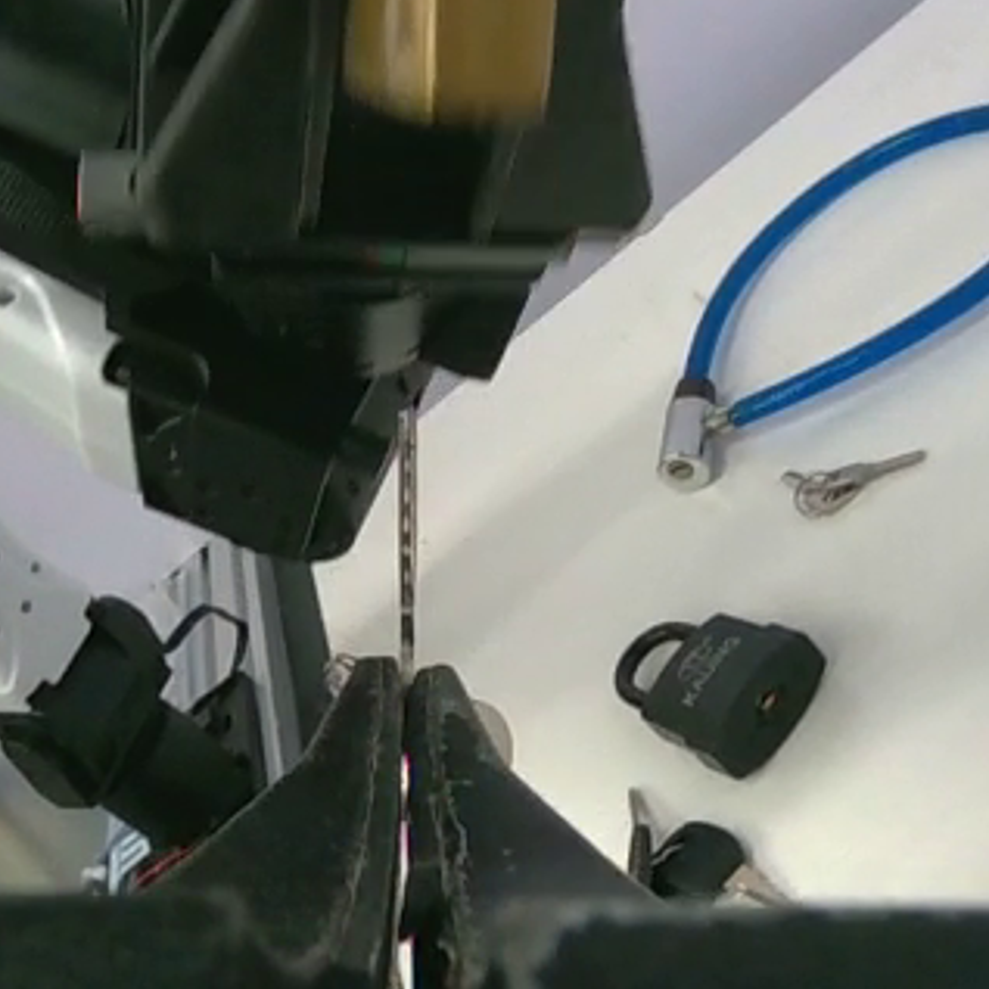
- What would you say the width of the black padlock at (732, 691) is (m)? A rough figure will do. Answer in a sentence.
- The black padlock at (732, 691) is roughly 0.05 m across.
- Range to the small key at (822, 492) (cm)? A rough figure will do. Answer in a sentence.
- The z-distance from the camera to the small key at (822, 492) is 50 cm.
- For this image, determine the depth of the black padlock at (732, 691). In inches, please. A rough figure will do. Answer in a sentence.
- The black padlock at (732, 691) sits 17 in from the camera.
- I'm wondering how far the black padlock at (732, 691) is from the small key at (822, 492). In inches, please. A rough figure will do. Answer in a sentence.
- Between the small key at (822, 492) and the black padlock at (732, 691), the distance is 5 in.
